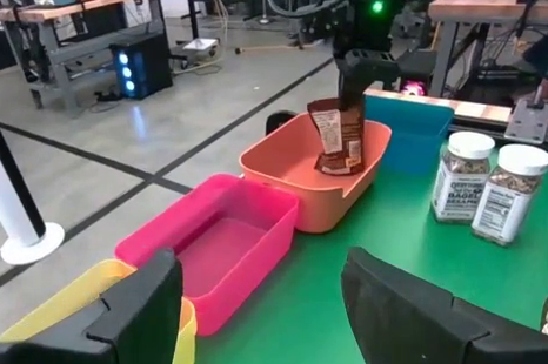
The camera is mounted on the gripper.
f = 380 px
> Operator check: the pink tray near (226, 227) left or right of TCP?
left
> Along the gripper's forward direction, how far do the fingertips have left to the pink tray near (226, 227)?
approximately 37.4 centimeters
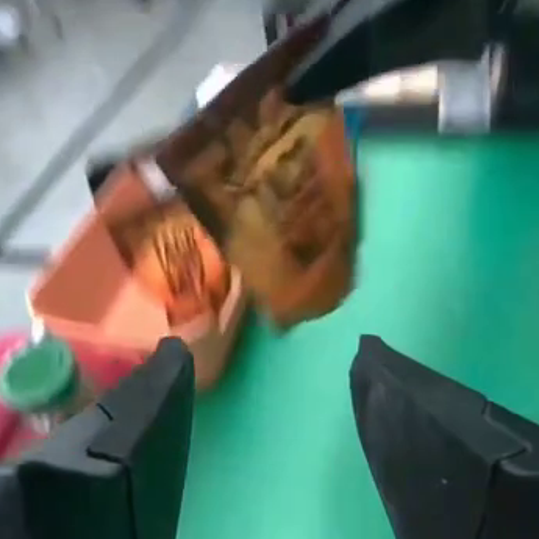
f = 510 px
> Along the gripper's forward direction, how far do the fingertips have left to the packet near (255, 161)?
approximately 8.8 centimeters
